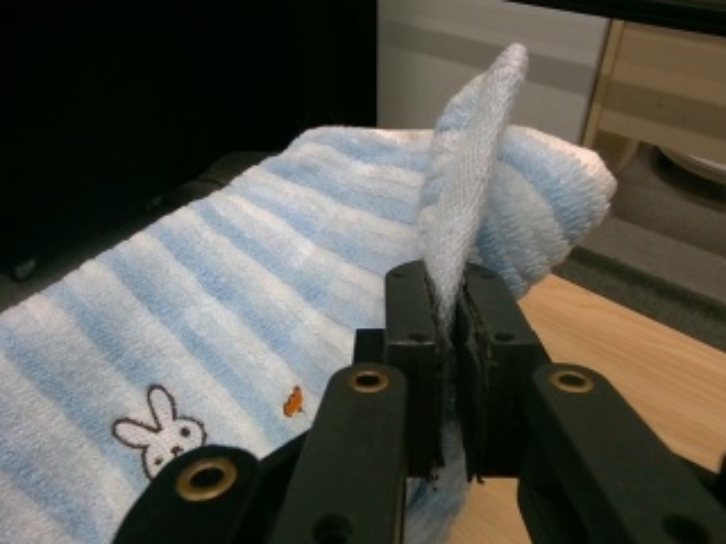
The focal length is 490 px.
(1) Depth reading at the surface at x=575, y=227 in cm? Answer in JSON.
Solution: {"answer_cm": 14.3}
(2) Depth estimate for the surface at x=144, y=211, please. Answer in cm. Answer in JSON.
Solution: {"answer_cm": 156.8}
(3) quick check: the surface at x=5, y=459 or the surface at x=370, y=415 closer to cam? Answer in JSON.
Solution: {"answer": "surface at x=370, y=415"}
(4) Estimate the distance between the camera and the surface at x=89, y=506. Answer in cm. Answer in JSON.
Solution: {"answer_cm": 12.0}
